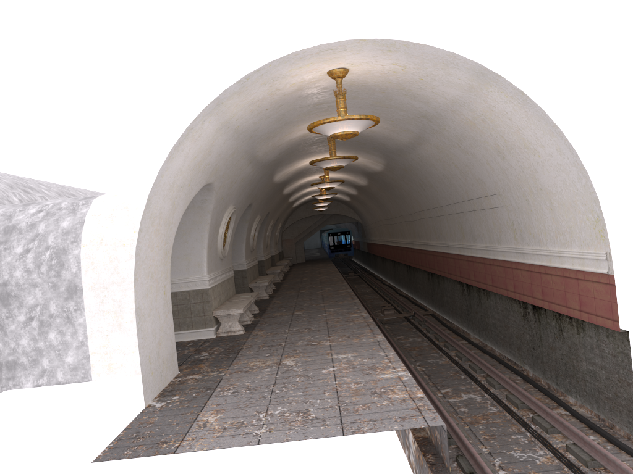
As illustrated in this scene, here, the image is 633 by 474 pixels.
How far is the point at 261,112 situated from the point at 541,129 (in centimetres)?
396

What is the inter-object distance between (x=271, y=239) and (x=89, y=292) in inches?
815

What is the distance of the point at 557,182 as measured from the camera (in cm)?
723

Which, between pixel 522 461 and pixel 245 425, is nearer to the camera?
pixel 245 425

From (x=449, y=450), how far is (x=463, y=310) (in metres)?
7.30

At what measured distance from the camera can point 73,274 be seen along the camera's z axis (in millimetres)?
8025

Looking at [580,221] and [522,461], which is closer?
[522,461]

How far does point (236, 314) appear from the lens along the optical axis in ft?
35.4

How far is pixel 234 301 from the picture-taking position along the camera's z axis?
12219 mm

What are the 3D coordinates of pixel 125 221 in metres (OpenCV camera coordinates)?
(-2.89, -0.23, 8.29)

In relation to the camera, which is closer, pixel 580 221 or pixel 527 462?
pixel 527 462

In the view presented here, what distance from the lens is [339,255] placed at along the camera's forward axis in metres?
46.7

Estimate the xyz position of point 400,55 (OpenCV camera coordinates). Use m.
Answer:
(1.06, -2.28, 6.89)

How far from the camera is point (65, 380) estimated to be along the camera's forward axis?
8017 mm

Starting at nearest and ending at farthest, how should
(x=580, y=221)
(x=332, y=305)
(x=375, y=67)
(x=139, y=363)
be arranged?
1. (x=580, y=221)
2. (x=375, y=67)
3. (x=139, y=363)
4. (x=332, y=305)

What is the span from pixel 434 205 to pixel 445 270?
6.02 ft

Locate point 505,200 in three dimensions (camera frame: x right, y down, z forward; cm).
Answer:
(320, -62, 927)

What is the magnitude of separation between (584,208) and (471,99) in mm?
2078

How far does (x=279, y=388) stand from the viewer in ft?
21.6

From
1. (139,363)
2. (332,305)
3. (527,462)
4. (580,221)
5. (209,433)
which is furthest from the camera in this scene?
(332,305)

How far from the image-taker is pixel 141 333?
6.51m

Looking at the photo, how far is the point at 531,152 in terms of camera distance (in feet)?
24.4

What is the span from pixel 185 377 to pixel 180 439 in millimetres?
2530
